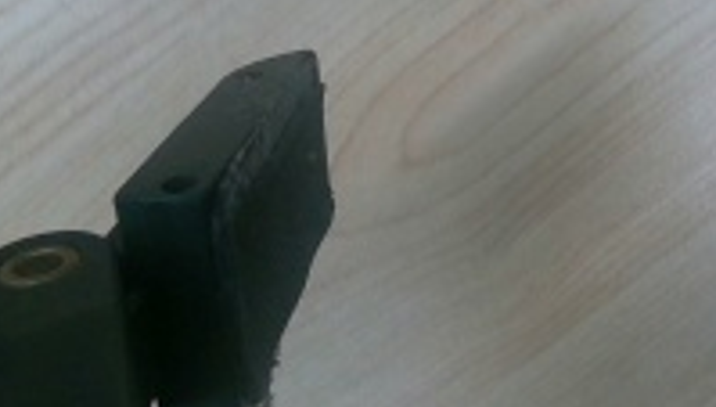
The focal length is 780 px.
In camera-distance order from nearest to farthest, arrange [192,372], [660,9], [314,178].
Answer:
[192,372], [314,178], [660,9]

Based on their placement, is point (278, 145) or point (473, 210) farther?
point (473, 210)

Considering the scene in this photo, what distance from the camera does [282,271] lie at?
0.10 meters

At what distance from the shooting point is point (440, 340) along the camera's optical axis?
15.8cm

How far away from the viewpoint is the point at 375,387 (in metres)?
0.16

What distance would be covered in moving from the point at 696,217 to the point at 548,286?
0.105 ft

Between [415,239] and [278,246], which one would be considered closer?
[278,246]

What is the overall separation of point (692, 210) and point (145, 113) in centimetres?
10.8

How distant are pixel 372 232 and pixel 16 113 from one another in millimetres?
72

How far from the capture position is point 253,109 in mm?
94

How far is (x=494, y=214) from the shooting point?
0.15 metres

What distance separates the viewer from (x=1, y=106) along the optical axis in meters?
0.16

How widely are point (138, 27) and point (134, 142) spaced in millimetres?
22

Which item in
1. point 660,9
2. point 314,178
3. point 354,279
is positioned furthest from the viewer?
point 354,279

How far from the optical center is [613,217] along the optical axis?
14.7 centimetres

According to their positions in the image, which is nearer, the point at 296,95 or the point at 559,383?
the point at 296,95

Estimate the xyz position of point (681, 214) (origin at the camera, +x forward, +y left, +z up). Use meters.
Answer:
(0.145, -0.063, -0.003)

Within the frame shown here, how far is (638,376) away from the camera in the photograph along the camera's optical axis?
15.2 cm

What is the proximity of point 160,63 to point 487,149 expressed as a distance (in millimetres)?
65

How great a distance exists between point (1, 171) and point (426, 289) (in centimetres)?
8.6

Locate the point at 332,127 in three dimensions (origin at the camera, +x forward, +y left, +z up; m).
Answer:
(0.153, 0.004, 0.015)

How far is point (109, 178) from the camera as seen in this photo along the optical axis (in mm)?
163

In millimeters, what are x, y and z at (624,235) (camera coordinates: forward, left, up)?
(147, -52, -7)
